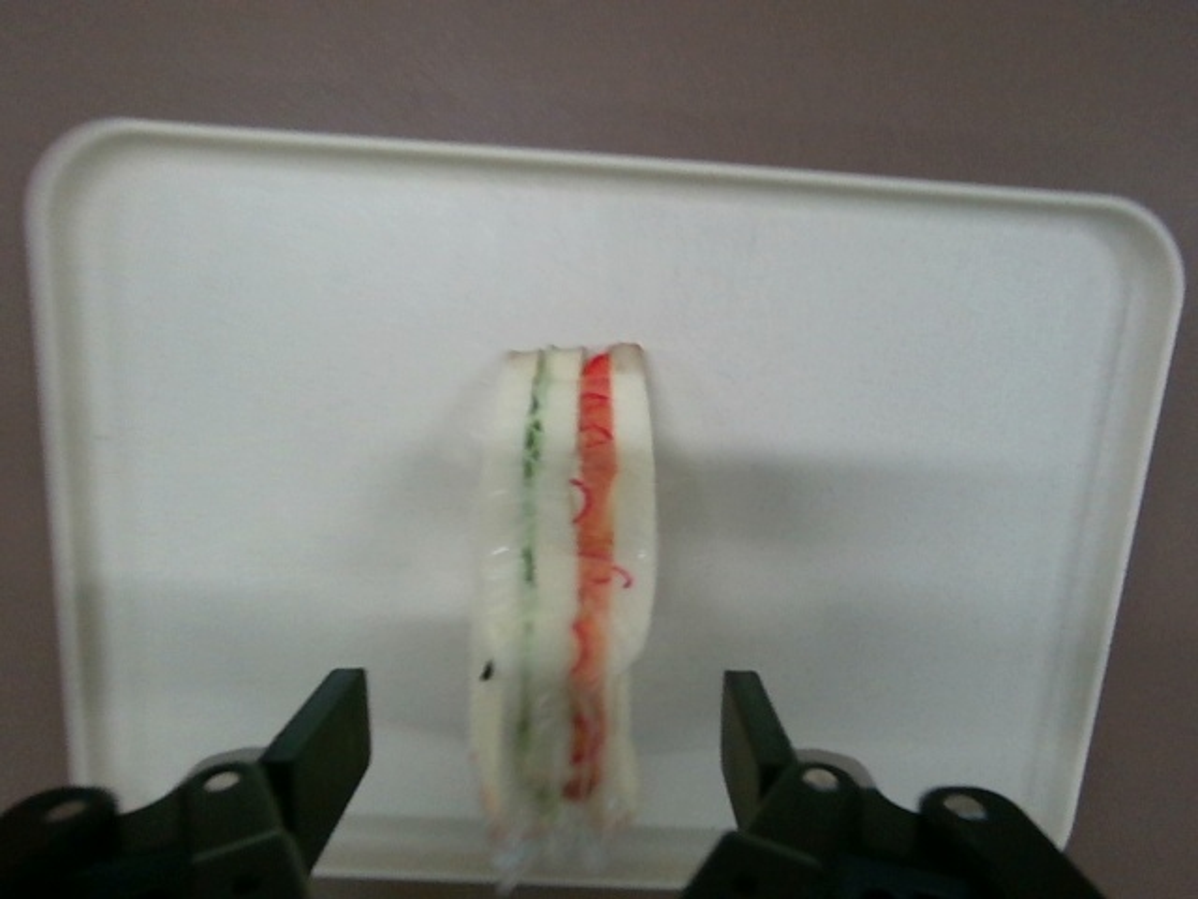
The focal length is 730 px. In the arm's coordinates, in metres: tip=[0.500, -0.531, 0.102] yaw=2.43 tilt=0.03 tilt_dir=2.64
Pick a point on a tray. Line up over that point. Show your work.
Tray: pixel (908, 373)
Where the gripper would land: (552, 658)
Offset right in the image: about 0.123 m
Offset up in the image: about 0.065 m
Image right, in the arm's axes = (cos(yaw), sin(yaw)) = (cos(2.43), sin(2.43)) = (-0.757, 0.653)
Image up, in the arm's axes = (-sin(yaw), cos(yaw)) = (-0.653, -0.757)
Move = offset right * image right + offset up * image up = 0.123 * (-0.757, 0.653) + 0.065 * (-0.653, -0.757) = (-0.136, 0.031) m
Goal = tip + move = (0.500, -0.531) + (-0.136, 0.031) = (0.364, -0.500) m
Length of the move = sqrt((-0.136)^2 + 0.031^2) = 0.139 m
Lined up before moving (within 0.02 m)? 0.139 >= 0.02, so no
